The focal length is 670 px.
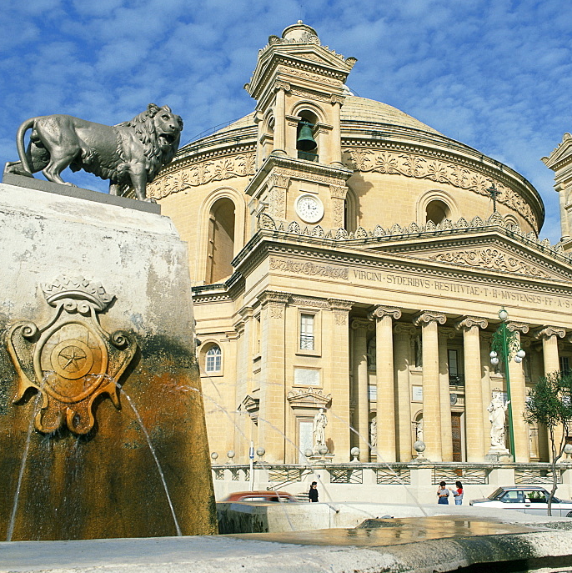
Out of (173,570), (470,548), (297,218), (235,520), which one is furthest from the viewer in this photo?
(297,218)

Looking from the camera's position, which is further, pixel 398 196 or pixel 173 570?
pixel 398 196

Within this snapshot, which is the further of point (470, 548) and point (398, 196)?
point (398, 196)

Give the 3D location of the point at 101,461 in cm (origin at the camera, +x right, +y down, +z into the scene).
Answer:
(-124, 118, 451)

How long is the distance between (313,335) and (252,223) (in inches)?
414

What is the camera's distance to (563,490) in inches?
1093

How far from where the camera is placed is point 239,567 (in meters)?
2.00

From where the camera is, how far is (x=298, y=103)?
3621cm

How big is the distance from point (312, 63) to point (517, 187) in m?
20.6

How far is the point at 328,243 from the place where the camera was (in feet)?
105

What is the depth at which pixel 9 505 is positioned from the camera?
165 inches

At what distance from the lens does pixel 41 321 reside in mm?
4721

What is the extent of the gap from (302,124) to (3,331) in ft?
109

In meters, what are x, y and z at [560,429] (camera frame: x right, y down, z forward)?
(16.20, 8.39, 38.16)

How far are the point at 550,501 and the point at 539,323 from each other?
62.7 ft

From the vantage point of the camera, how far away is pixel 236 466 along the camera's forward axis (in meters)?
28.7

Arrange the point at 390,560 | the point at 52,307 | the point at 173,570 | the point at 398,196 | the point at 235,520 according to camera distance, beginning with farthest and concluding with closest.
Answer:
the point at 398,196 → the point at 235,520 → the point at 52,307 → the point at 390,560 → the point at 173,570

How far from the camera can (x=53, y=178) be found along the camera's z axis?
19.1 ft

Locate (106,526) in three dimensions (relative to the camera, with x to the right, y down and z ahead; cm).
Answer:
(-118, 158, 438)

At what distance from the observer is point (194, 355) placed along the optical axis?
509 centimetres

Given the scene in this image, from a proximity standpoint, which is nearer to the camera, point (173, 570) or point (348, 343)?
point (173, 570)

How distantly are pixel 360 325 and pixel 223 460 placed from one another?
9970 millimetres

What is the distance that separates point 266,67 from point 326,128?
15.9 ft
